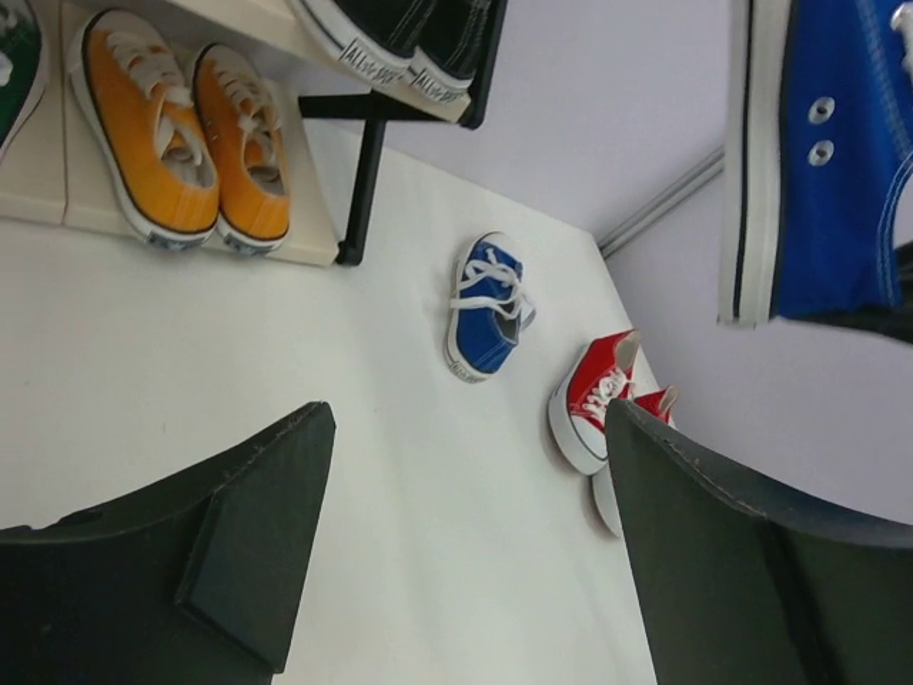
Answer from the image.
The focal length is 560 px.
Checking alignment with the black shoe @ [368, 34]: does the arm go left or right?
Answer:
left
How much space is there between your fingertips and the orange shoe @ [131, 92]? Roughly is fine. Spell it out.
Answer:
four hundred thirty-six millimetres
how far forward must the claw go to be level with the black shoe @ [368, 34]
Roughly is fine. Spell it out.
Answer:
two hundred fifty-seven millimetres
